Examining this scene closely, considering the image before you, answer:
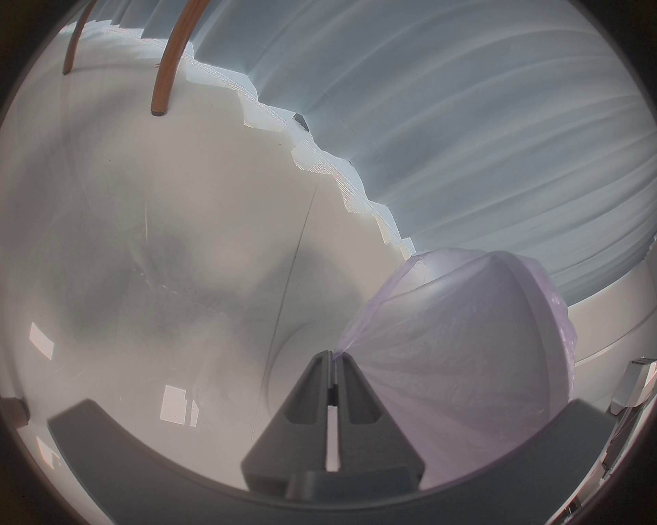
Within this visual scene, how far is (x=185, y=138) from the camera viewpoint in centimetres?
18.2

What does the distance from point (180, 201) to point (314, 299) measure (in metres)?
0.23

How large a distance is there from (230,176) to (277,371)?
0.27m

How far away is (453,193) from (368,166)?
0.28 meters

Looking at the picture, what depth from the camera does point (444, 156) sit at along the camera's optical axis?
1.132ft

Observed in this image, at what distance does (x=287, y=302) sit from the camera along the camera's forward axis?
237 mm

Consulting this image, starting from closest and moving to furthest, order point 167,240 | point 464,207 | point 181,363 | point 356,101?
1. point 181,363
2. point 167,240
3. point 356,101
4. point 464,207

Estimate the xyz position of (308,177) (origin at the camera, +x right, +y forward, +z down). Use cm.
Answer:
(-4.4, 36.9, -18.9)

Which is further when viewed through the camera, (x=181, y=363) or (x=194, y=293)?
(x=194, y=293)

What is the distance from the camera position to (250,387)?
0.534 ft

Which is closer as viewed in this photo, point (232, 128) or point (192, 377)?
point (192, 377)

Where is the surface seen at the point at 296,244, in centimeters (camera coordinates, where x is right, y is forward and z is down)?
(-5.1, 28.3, -2.9)

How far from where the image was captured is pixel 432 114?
0.32 metres

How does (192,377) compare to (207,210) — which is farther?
(207,210)

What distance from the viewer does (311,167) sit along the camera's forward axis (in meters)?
0.40

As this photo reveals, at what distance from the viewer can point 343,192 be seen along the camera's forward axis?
1.522ft

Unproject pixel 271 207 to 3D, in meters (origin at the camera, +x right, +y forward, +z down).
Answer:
(-0.091, 0.268, -0.089)

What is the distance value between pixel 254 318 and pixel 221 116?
36.4cm

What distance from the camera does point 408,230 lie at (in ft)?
1.96

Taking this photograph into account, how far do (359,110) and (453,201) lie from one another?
397 millimetres

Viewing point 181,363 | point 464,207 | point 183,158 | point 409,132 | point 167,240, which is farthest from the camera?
point 464,207

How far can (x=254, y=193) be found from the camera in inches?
9.93

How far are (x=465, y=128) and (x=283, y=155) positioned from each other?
1.433 feet
